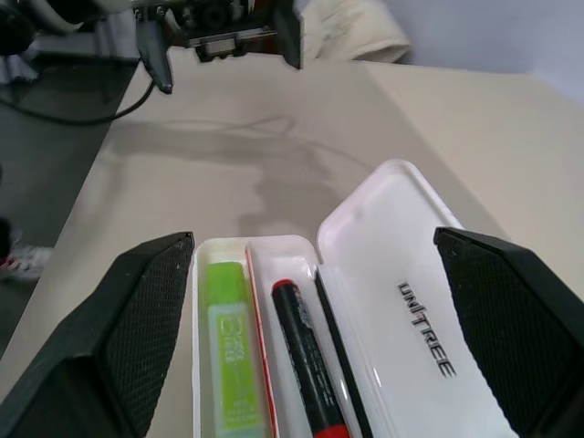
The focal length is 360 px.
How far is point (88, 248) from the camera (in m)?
0.260
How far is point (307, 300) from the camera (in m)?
0.245
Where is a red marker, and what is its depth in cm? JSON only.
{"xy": [321, 406], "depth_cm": 18.7}
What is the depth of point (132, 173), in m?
0.331
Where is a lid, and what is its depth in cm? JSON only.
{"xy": [376, 294], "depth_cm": 21.7}
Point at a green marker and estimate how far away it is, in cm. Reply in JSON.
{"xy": [235, 365], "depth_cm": 19.5}
